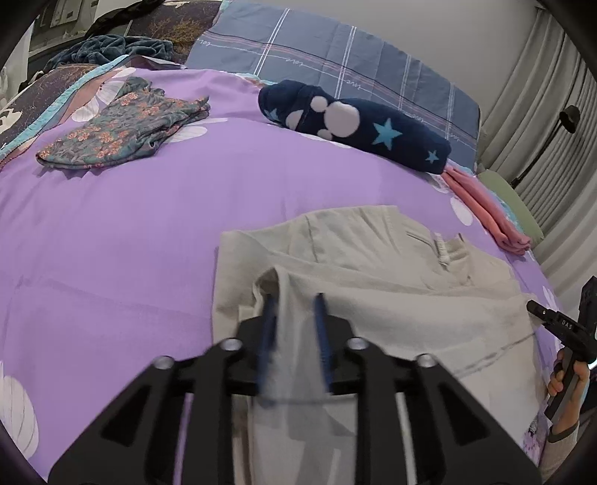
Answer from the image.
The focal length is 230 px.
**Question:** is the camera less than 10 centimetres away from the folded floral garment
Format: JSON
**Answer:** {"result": false}

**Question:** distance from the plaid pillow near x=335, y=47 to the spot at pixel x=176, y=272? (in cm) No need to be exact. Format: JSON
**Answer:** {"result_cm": 102}

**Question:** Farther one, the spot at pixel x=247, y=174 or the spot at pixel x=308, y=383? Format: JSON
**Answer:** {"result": "spot at pixel x=247, y=174"}

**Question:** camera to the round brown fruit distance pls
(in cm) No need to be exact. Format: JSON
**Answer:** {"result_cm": null}

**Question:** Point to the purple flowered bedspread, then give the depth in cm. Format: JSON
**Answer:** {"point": [131, 224], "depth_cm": 14}

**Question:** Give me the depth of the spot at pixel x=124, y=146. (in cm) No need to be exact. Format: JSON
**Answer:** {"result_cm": 19}

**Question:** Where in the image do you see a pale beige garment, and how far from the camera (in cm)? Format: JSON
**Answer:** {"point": [372, 269], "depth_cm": 18}

